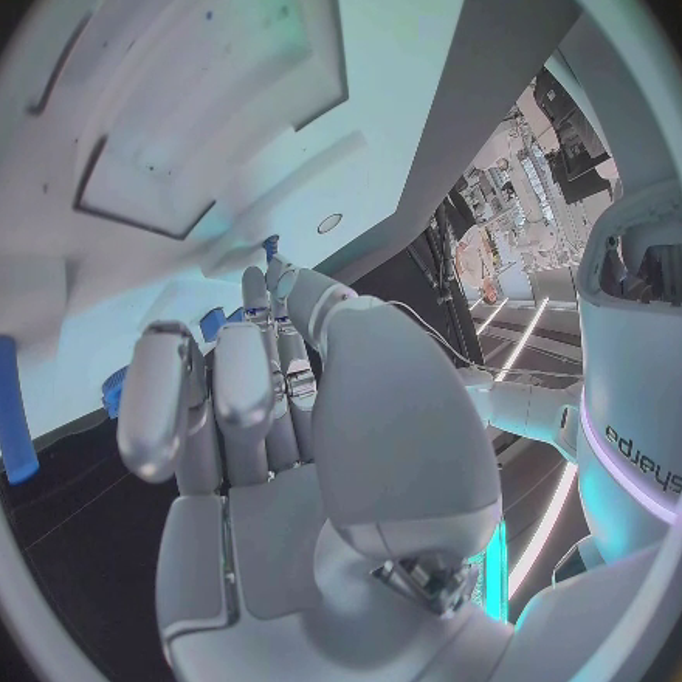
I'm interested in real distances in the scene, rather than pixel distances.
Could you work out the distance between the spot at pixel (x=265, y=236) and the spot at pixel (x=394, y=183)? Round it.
roughly 0.12 metres
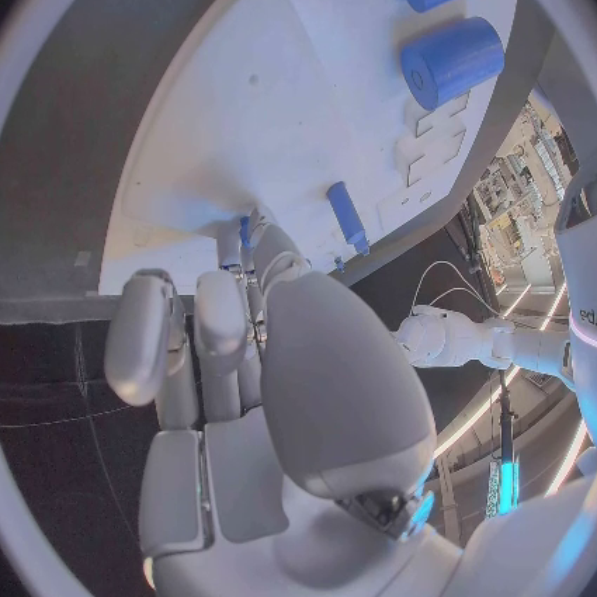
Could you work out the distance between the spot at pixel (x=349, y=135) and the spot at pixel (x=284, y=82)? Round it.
roughly 0.06 metres
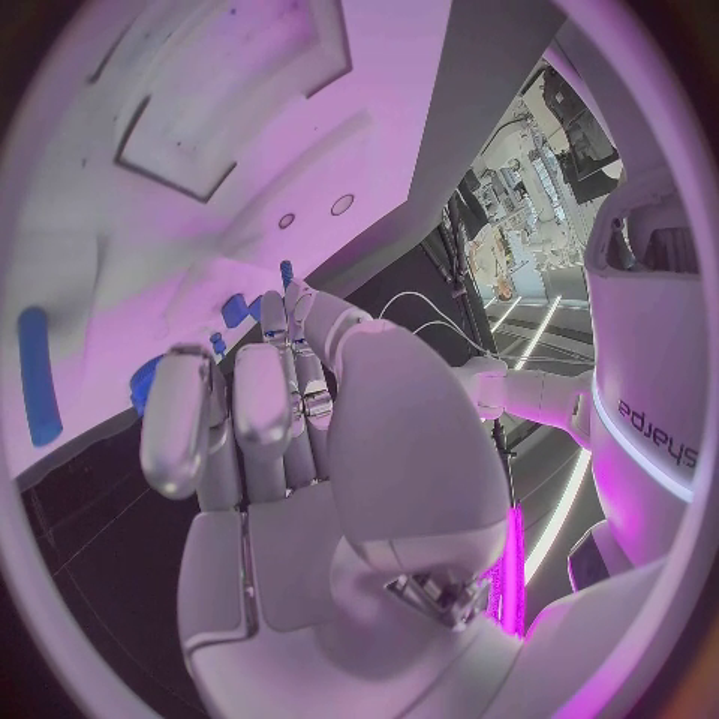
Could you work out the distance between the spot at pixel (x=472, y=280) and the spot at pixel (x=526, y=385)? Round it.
roughly 1.15 metres
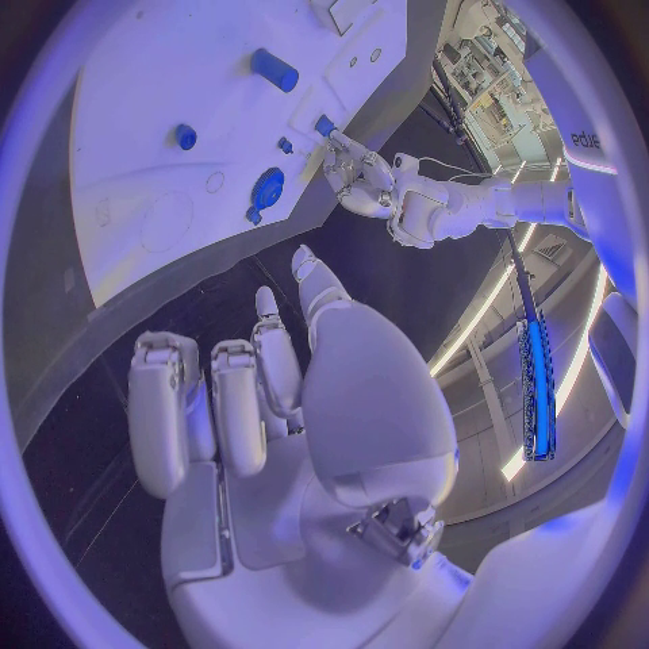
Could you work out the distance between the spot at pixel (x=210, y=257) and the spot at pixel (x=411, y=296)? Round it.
roughly 0.98 metres
